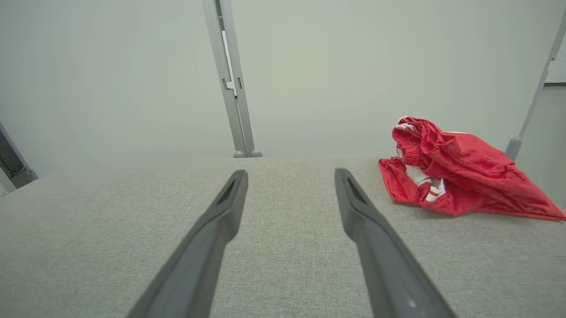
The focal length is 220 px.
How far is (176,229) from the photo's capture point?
289 mm

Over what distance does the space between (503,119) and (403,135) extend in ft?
2.13

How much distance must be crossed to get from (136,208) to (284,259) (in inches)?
10.06

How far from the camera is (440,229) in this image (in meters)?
0.25

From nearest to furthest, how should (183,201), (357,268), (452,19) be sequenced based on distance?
1. (357,268)
2. (183,201)
3. (452,19)

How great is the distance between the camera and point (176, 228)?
0.29 meters

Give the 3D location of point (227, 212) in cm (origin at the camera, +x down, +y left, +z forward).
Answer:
(2.1, 2.1, 8.4)

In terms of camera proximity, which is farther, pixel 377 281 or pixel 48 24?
pixel 48 24

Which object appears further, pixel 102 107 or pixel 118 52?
pixel 102 107

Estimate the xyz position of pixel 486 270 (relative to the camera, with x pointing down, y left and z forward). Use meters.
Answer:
(0.111, -0.202, 0.206)

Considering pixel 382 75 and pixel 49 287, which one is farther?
pixel 382 75

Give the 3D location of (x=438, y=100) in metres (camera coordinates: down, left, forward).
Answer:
(-0.184, -0.501, 0.689)

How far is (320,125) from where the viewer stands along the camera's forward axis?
757mm

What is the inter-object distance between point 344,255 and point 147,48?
812 millimetres

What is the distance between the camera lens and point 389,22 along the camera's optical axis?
1.984 feet

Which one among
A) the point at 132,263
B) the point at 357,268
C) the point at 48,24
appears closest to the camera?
the point at 357,268

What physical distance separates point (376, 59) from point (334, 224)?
576 mm

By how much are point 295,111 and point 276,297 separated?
61.3cm

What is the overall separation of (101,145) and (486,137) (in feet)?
4.67

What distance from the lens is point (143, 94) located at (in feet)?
2.47

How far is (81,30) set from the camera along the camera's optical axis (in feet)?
2.19

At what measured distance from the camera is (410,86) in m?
0.68

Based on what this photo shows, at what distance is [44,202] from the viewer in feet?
1.26
